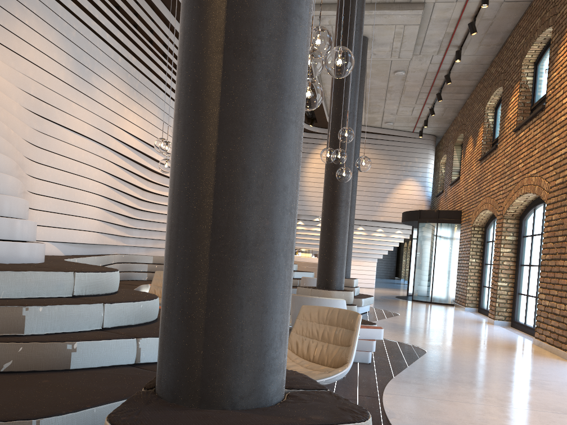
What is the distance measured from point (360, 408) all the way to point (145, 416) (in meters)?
0.57

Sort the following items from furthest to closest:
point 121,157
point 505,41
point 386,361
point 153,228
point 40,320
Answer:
point 505,41
point 153,228
point 121,157
point 386,361
point 40,320

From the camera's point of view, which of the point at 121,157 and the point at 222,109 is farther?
the point at 121,157

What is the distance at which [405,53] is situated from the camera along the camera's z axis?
12070 millimetres

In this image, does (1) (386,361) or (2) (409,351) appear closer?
(1) (386,361)

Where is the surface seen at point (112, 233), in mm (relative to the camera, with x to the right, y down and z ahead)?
(-2869, 345, 8283)

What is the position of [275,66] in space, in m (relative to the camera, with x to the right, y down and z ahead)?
(-0.02, -0.37, 1.33)

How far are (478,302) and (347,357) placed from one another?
10.7 meters

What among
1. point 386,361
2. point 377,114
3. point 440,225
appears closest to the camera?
point 386,361

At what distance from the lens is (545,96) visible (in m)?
9.17

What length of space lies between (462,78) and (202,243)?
13.9 meters

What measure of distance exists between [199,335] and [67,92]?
5.98 m

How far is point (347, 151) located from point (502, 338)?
4.21 meters

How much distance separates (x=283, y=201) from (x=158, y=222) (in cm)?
965

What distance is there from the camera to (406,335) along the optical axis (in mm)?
7644

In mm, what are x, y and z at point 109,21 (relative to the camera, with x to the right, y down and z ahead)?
(-2522, -2761, 7520)

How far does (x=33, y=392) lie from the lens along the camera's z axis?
230 cm

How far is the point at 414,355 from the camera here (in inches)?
238

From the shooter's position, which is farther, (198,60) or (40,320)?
(40,320)

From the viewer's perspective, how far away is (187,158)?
1.32 m

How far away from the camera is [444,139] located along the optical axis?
63.4 ft

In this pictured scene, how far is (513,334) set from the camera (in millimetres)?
8663

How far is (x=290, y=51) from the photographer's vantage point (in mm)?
1367
